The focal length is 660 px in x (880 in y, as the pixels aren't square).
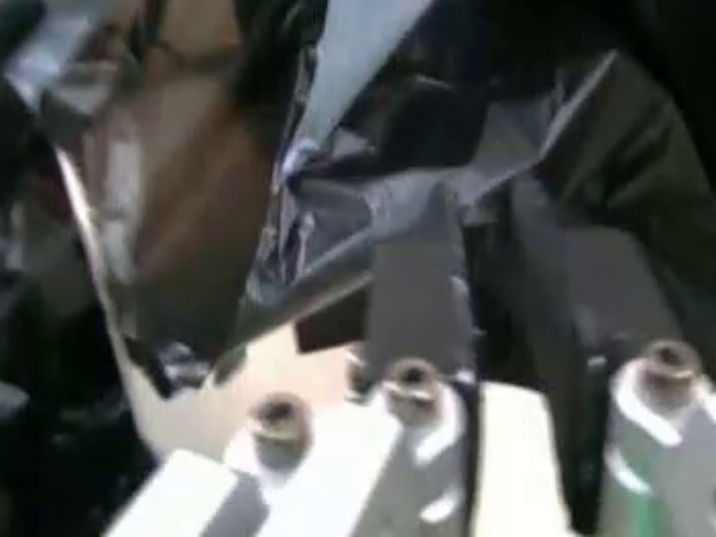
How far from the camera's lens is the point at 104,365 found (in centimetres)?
74.9

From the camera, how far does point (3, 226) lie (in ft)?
2.280

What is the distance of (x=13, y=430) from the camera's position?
2.171ft

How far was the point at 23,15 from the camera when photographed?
0.299m

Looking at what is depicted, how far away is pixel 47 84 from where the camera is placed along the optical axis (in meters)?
0.301
